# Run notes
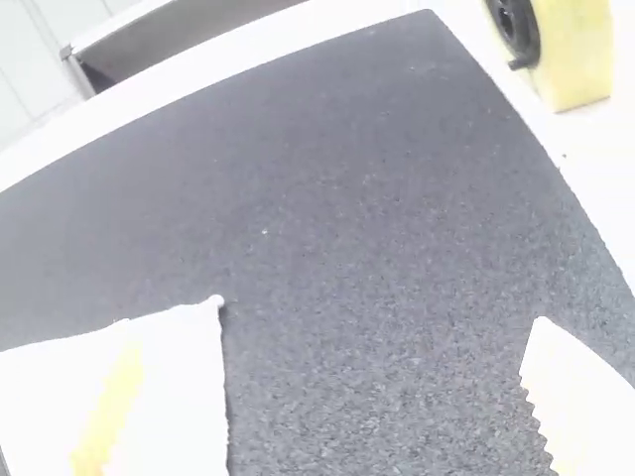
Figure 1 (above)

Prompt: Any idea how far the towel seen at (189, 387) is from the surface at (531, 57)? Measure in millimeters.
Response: 427

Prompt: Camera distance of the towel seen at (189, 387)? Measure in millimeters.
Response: 376

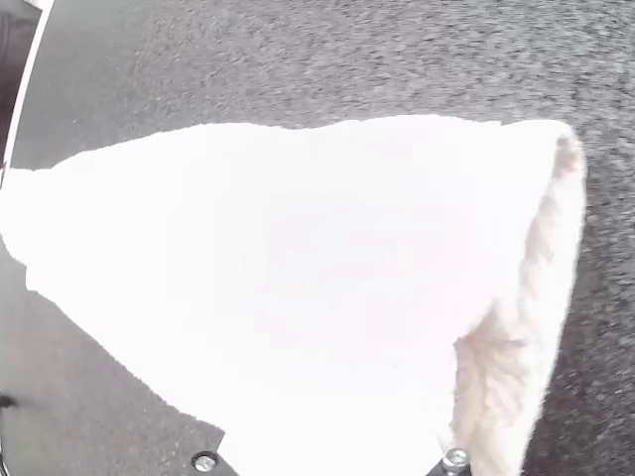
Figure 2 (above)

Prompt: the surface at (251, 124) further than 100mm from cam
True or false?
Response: true

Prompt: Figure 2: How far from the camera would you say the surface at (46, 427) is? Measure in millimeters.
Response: 383

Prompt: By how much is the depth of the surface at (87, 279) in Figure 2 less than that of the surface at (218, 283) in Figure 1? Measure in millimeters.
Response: 163

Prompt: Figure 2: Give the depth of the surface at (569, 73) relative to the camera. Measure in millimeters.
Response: 111

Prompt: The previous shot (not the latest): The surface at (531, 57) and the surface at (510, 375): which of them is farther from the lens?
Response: surface at (531, 57)

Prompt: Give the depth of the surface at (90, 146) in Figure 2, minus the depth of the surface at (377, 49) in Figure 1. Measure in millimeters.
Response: -320

